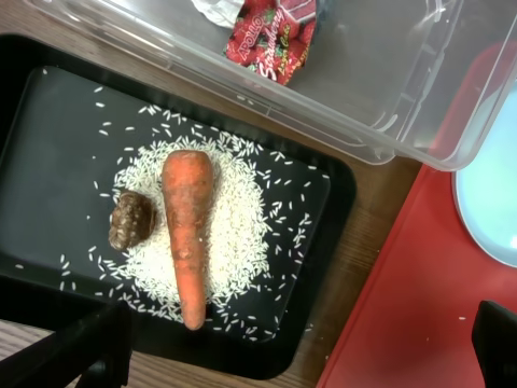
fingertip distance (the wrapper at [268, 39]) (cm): 23
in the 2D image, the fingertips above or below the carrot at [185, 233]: below
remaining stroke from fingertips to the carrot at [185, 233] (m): 0.15
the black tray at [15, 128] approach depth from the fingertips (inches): 7
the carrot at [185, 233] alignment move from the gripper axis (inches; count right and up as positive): -4, -3
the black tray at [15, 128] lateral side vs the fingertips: left
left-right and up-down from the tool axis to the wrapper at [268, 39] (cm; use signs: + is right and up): -3, 6
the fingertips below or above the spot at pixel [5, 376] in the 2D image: above
